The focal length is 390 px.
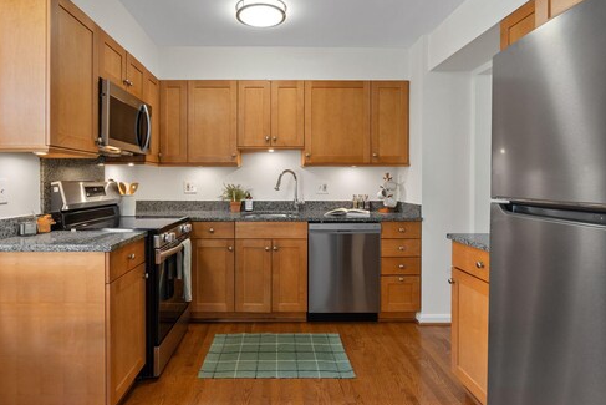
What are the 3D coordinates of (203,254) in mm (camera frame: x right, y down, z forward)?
(-857, 441, 3258)

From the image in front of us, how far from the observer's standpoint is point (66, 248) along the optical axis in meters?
1.72

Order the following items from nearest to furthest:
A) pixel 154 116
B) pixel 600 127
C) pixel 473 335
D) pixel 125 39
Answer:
1. pixel 600 127
2. pixel 473 335
3. pixel 125 39
4. pixel 154 116

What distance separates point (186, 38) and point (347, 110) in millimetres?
1591

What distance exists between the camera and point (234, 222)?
10.7ft

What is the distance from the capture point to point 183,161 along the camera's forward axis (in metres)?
3.50

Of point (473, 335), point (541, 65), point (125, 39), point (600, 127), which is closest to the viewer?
point (600, 127)

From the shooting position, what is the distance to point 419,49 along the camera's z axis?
339cm

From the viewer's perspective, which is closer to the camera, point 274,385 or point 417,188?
point 274,385

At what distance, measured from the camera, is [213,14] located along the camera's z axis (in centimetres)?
276

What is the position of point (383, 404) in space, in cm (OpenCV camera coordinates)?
(43, 109, 220)

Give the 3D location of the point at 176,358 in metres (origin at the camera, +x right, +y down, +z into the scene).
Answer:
(-0.88, 1.06, 2.64)

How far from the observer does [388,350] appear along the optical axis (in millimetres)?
2878

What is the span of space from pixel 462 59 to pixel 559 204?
2.40 m

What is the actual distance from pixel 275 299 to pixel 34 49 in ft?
8.14

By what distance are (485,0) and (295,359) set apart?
2.60 m

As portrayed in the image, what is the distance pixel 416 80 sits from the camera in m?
3.48

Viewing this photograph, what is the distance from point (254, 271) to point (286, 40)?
2.04 m

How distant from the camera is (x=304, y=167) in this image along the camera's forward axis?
150 inches

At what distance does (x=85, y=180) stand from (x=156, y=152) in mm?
776

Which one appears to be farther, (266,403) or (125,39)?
(125,39)

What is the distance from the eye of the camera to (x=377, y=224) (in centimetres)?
337

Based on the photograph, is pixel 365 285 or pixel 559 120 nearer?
pixel 559 120
